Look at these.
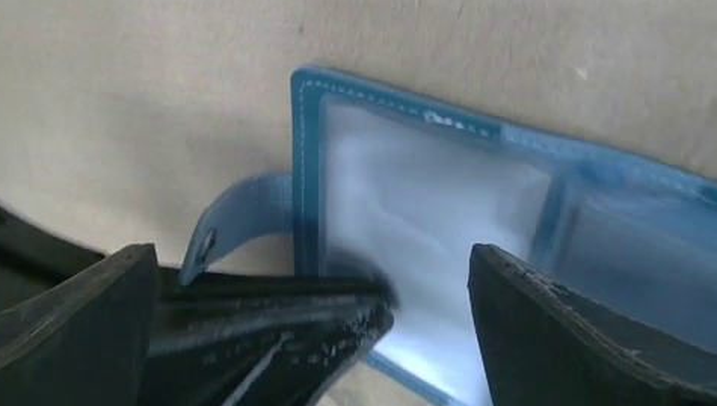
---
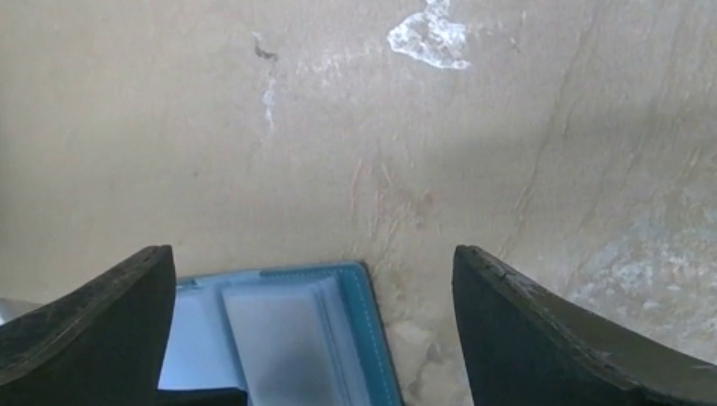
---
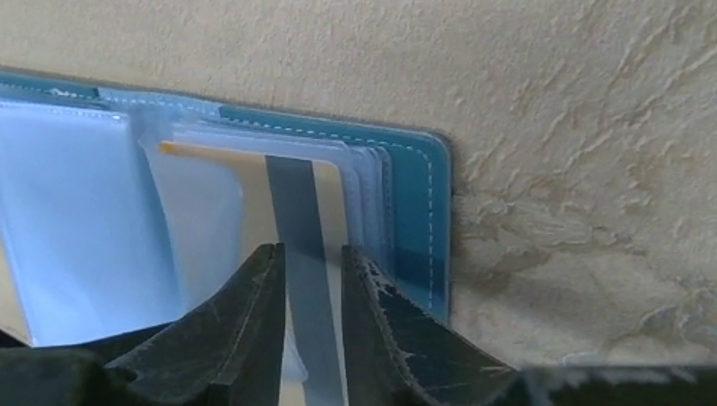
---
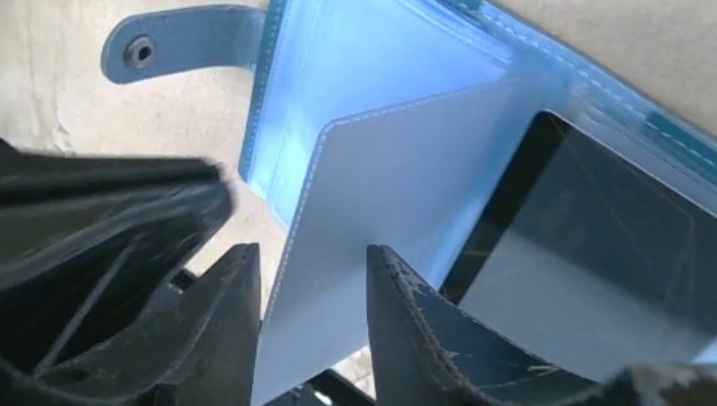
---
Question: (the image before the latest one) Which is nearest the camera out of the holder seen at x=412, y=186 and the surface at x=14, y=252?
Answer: the holder seen at x=412, y=186

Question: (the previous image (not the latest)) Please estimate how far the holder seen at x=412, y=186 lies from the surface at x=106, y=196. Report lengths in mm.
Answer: 91 mm

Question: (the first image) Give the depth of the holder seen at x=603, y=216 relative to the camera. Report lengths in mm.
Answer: 156 mm

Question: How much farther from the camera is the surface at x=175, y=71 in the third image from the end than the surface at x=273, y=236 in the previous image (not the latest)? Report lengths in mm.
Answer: 144 mm

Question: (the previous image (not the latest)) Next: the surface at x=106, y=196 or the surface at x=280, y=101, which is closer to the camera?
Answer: the surface at x=280, y=101

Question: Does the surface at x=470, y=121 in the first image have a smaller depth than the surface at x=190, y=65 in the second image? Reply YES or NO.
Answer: YES

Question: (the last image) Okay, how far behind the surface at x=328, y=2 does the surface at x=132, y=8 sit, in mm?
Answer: 74 mm

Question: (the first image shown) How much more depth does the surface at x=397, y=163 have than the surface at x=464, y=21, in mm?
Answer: 30 mm

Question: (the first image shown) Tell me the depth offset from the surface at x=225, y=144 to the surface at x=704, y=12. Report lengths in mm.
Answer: -91 mm

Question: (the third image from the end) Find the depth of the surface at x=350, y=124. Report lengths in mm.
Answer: 267 mm

